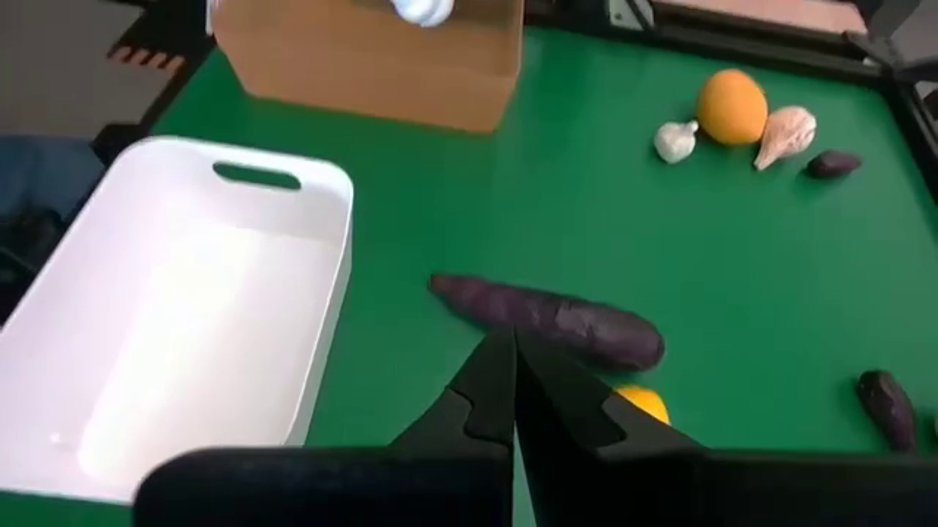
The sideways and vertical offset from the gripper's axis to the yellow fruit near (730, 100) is 226 mm to the right and 45 mm up.
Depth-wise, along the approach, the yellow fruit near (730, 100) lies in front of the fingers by 364 mm.
